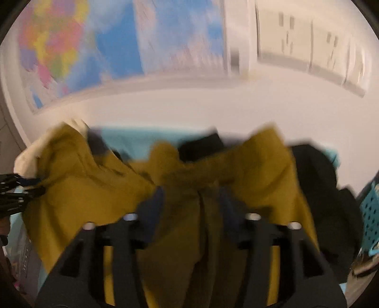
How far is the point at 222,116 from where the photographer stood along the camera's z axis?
26.8 cm

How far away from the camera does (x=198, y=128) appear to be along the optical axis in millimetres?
286

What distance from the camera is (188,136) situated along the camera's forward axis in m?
0.271

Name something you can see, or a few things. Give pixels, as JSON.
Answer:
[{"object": "black garment", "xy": [318, 175]}]

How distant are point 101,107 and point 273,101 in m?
0.377

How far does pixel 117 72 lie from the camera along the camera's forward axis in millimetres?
214

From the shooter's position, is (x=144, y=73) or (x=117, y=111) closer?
(x=144, y=73)

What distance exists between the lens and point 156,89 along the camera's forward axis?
243mm

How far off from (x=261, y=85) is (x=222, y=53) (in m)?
0.083

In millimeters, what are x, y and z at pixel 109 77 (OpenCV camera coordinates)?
(-162, -162, 223)

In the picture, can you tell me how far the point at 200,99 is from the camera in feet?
0.808

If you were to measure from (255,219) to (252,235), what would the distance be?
1.1 cm

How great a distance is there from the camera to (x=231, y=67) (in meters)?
0.187

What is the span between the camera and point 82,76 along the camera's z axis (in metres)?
0.213

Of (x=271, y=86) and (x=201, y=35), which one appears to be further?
(x=271, y=86)

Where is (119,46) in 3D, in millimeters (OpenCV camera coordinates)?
(-118, -190, 167)

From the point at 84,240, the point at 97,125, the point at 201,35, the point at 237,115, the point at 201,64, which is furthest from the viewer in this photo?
the point at 97,125

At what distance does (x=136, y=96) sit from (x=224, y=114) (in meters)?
0.180
